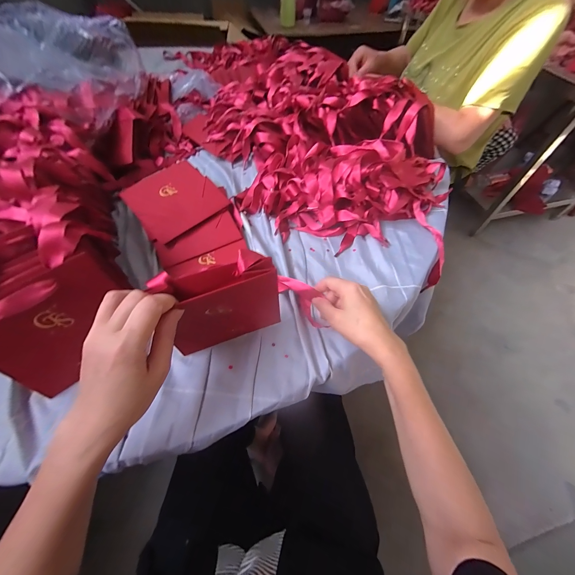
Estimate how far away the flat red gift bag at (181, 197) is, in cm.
45.2
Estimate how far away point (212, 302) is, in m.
0.279
